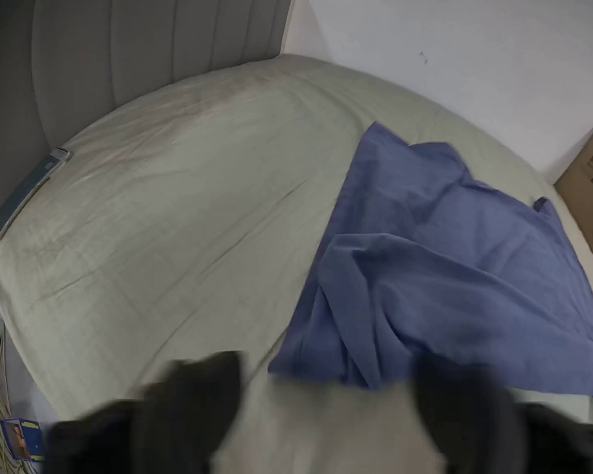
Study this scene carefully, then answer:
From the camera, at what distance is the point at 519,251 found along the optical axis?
0.790ft

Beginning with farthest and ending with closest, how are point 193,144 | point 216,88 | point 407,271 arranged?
point 216,88
point 193,144
point 407,271

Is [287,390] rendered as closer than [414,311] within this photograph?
Yes

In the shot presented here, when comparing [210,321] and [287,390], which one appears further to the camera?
[210,321]

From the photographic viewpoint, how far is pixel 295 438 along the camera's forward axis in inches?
4.09

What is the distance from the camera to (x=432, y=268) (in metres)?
0.174

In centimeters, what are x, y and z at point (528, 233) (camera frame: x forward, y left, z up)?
(27.6, -40.8, 1.5)

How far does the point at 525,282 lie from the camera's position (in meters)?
0.207

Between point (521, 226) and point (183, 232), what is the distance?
50.0 cm

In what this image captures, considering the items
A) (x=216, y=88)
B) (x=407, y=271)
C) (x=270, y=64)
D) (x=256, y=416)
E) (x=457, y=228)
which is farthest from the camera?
(x=270, y=64)

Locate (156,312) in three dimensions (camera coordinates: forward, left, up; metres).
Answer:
(0.141, 0.099, -0.050)

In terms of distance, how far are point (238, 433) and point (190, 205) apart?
18.6 cm

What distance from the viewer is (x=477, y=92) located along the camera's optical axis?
2.188 ft

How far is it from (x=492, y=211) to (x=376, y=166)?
220 millimetres

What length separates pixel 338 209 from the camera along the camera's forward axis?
0.227 m

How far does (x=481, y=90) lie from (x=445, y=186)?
87.9 cm

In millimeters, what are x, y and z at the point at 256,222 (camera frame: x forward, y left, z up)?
(204, 35, 13)

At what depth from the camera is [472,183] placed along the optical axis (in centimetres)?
30.9

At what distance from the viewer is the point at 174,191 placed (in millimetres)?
216

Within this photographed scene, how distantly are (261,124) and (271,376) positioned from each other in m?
0.321

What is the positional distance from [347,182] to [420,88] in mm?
905

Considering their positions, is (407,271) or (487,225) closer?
(407,271)

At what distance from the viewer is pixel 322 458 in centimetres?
9.8
